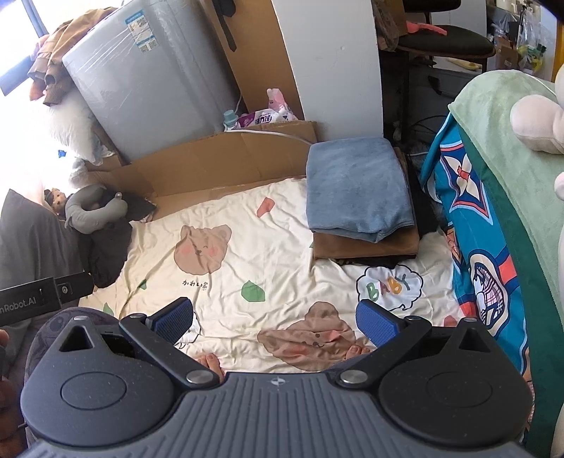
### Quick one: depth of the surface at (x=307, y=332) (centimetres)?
58.1 centimetres.

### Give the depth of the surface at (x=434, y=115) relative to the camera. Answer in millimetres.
741 millimetres.

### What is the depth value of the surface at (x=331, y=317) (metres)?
0.592 metres.

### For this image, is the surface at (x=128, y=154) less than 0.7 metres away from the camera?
No.

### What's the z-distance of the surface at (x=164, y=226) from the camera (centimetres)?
91.4 centimetres.

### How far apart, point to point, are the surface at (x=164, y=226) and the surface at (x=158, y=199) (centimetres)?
21.7 centimetres.

